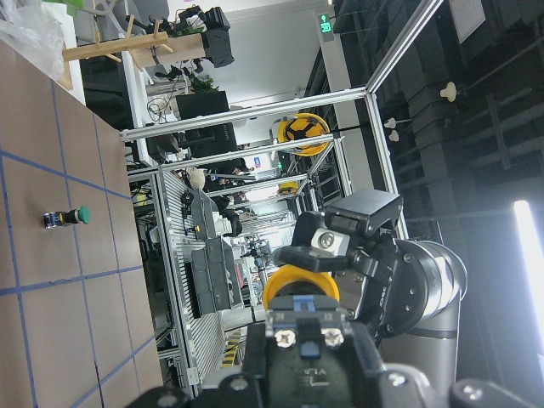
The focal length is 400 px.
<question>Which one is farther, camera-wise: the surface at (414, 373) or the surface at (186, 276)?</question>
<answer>the surface at (186, 276)</answer>
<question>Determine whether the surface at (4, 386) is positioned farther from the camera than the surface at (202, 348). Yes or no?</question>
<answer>no</answer>
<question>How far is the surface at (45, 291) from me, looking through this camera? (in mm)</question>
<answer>about 717 mm</answer>
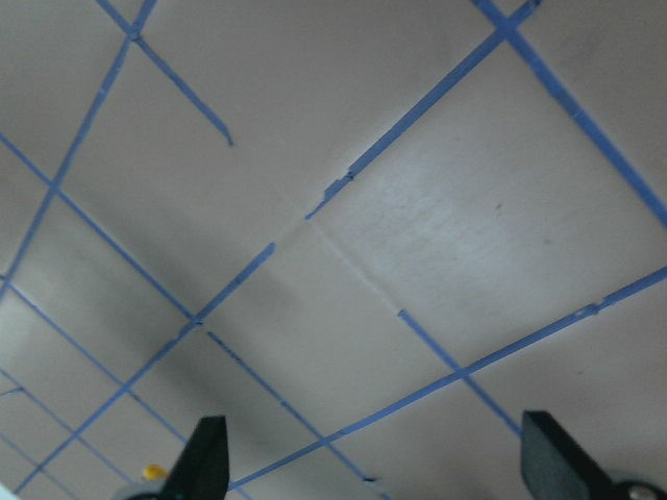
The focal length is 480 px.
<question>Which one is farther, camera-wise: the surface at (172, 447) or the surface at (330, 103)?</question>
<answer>the surface at (172, 447)</answer>
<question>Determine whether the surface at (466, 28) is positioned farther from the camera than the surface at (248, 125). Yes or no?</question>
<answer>no</answer>
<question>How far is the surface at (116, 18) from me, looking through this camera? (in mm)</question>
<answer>about 454 mm</answer>
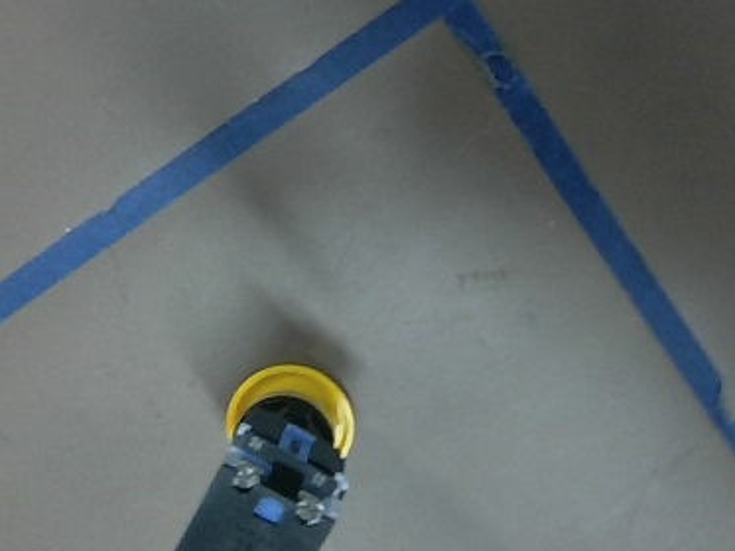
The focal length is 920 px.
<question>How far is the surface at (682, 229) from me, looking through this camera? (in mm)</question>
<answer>about 267 mm</answer>
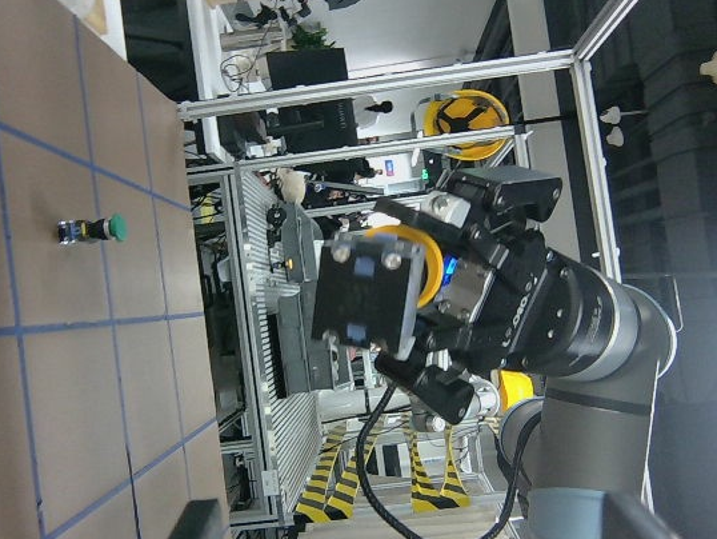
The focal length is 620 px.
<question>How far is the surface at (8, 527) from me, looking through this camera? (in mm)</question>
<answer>about 612 mm</answer>
